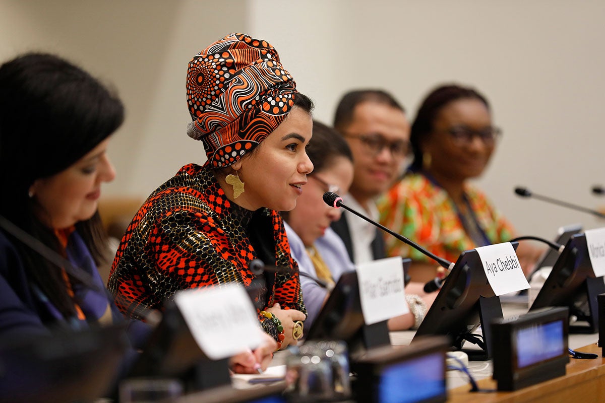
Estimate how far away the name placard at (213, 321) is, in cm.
443.5
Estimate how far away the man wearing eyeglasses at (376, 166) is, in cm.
594.2
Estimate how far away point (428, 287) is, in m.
4.986
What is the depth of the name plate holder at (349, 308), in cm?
470.4
